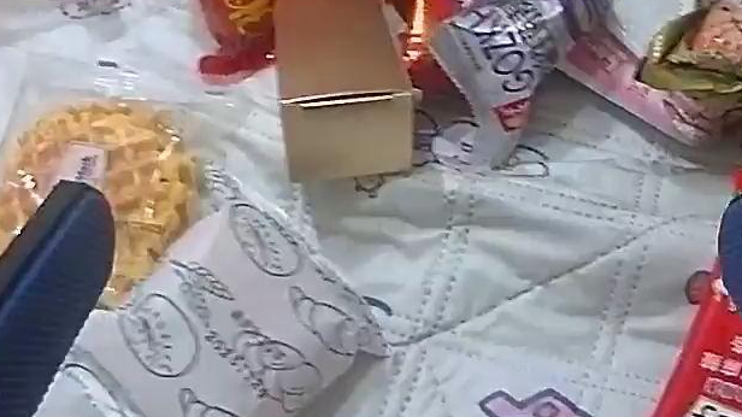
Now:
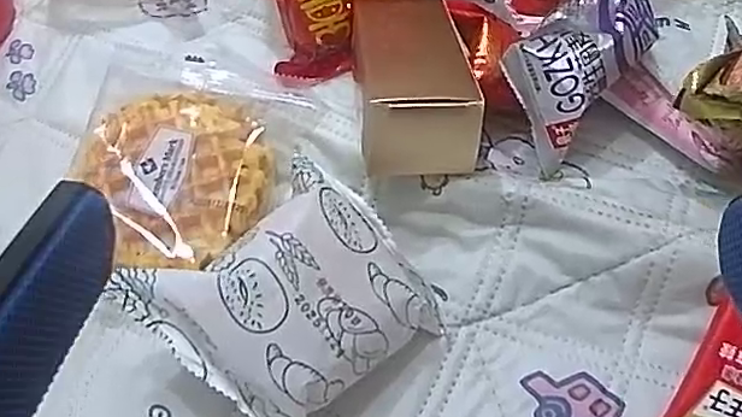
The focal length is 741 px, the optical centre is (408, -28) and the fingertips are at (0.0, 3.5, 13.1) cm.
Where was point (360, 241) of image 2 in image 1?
[280, 262]
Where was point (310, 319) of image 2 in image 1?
[225, 358]
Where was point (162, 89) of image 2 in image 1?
[75, 100]
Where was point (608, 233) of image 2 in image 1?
[567, 229]
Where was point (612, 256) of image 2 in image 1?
[574, 255]
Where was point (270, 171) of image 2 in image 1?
[193, 182]
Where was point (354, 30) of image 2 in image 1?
[276, 17]
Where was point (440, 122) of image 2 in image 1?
[366, 117]
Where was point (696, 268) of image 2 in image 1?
[671, 263]
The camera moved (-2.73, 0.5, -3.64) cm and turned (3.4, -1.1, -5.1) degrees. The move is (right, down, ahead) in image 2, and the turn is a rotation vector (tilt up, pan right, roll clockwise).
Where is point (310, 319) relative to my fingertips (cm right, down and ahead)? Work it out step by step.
Same point in image 1: (225, 358)
Lens distortion: too large to triangulate
Depth by eye ~ 21.7 cm
Right of the camera ~ -3.2 cm
Down from the camera ~ 11.1 cm
Offset = (right, down, depth) - fingertips = (-3.2, 11.1, 21.7) - (0.0, 3.5, 13.1) = (-3.2, 7.6, 8.6) cm
Would closing now pinch that exact spot? no
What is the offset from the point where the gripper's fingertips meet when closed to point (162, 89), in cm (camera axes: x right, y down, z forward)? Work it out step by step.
Same point in image 1: (75, 100)
Lens distortion: too large to triangulate
Depth by eye ~ 34.5 cm
Right of the camera ~ -12.1 cm
Down from the camera ~ 5.7 cm
Offset = (right, down, depth) - fingertips = (-12.1, 5.7, 34.5) - (0.0, 3.5, 13.1) = (-12.1, 2.2, 21.4) cm
Would closing now pinch that exact spot? no
